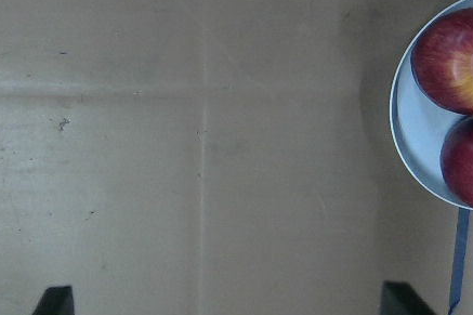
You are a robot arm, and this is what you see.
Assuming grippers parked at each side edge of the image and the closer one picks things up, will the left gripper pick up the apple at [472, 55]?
No
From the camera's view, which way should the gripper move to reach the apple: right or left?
Right
